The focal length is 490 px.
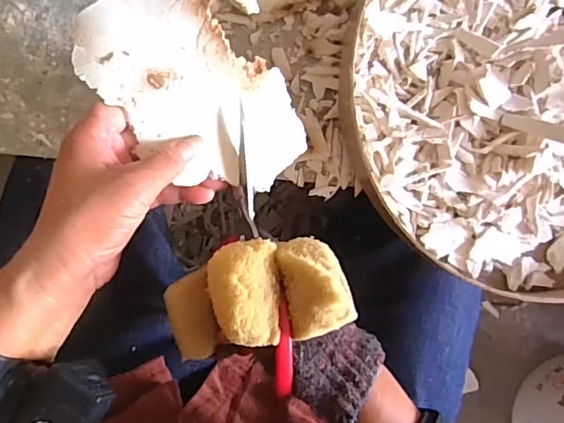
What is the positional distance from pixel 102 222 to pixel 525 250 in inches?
11.86

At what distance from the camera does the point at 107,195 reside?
0.263 meters

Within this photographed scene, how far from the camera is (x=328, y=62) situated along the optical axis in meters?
0.373

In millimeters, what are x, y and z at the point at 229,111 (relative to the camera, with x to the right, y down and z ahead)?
(-34, -66, 319)

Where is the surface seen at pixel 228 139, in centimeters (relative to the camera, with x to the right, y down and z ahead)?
(-3.5, -4.9, 32.3)

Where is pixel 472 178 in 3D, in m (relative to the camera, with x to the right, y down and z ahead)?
(0.140, -0.025, 0.361)

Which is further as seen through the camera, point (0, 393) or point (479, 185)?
point (479, 185)

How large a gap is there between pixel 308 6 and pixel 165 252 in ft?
0.824

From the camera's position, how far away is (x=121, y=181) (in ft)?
0.881

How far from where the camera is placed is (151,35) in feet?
0.984

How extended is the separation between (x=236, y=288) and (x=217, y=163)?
0.308 ft

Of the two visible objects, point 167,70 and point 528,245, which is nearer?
point 167,70

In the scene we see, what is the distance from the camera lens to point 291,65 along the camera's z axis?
0.375 m

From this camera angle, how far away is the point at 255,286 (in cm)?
27.2

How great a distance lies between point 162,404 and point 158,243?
0.474 feet

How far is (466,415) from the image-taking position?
3.005ft

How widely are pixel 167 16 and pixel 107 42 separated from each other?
0.132 ft

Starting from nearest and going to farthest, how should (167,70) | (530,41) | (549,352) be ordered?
(167,70)
(530,41)
(549,352)

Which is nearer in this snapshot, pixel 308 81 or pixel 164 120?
pixel 164 120

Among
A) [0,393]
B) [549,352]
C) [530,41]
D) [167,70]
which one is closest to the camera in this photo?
[0,393]

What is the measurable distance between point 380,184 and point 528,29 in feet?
0.525

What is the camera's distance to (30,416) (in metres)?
0.256

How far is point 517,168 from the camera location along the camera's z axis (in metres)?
0.358
